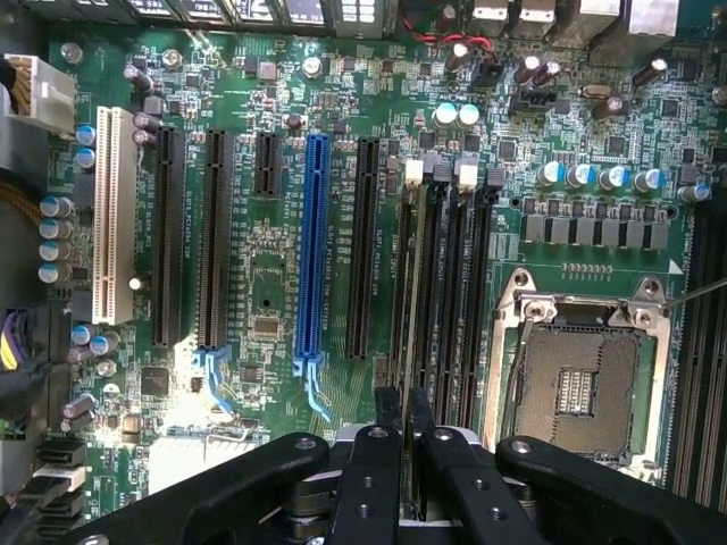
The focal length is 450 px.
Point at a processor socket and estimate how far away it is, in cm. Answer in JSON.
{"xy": [585, 380], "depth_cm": 19.1}
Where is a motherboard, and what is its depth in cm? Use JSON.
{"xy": [274, 284], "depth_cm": 18.9}
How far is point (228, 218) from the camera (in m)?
0.184
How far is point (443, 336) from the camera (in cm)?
18.7
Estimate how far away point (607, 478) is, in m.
0.088
